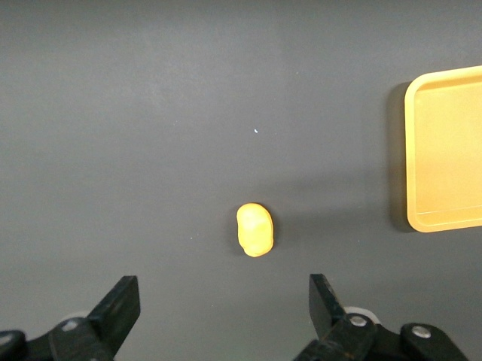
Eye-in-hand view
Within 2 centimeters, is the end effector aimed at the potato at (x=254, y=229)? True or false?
False.
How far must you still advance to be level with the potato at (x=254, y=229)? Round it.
About 31 centimeters.
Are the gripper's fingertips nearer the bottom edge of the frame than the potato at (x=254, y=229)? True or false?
True.
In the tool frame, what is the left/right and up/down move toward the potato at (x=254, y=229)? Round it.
Right 3 centimeters, then down 4 centimeters.
